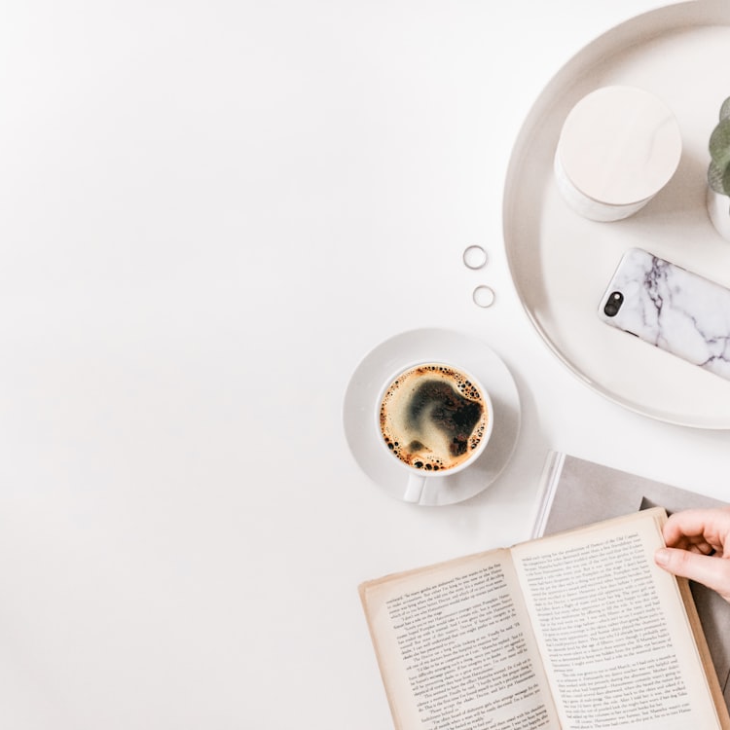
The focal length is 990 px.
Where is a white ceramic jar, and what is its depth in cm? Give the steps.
Pixel: (616, 152)
Edges: (578, 212), (652, 94)
Apparent size = √((652 - 578)² + (212 - 94)²) = 139 px
True size ≈ 10.3 cm
Depth = focal length × true size / apparent size = 990 × 10.3 / 139 = 73.4 cm
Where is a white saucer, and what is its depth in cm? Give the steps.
Pixel: (413, 354)
Edges: (346, 391), (518, 432)
Apparent size = √((518 - 346)² + (432 - 391)²) = 177 px
True size ≈ 14.6 cm
Depth = focal length × true size / apparent size = 990 × 14.6 / 177 = 81.7 cm
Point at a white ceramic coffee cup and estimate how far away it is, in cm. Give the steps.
Pixel: (472, 450)
Edges: (409, 501), (459, 366)
Apparent size = √((459 - 409)² + (501 - 366)²) = 144 px
True size ≈ 11.6 cm
Depth = focal length × true size / apparent size = 990 × 11.6 / 144 = 79.8 cm
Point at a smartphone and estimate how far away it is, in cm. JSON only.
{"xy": [689, 316], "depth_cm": 78.6}
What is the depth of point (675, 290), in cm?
78.5
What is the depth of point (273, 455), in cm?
85.3
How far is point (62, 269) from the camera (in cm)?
86.8
